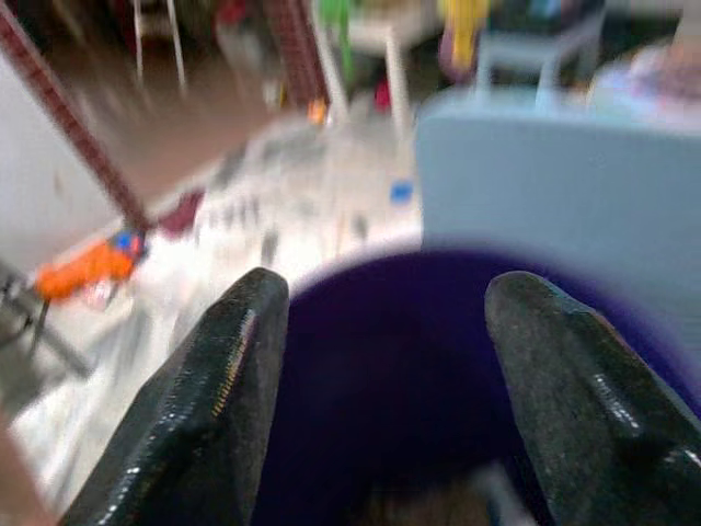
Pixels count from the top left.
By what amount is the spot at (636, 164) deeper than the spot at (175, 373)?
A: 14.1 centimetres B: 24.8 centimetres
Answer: B
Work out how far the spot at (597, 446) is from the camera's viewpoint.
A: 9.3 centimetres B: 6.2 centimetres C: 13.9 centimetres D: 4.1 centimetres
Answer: B
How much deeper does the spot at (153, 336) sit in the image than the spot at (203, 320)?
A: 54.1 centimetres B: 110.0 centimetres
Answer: B
